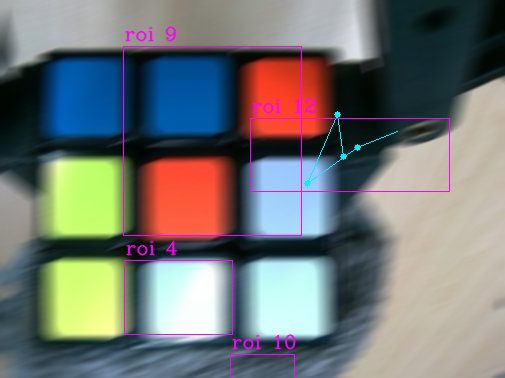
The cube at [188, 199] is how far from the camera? Depth: 7.2 cm.
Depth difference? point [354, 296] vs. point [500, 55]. Roughly 3.9 cm.
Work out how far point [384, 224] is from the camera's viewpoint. About 27.5 cm.
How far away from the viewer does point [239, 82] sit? Its depth is about 7.5 cm.
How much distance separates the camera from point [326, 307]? That's 7.4 cm.
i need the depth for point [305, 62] Approximately 7.7 cm.
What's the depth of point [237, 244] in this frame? About 7.5 cm.
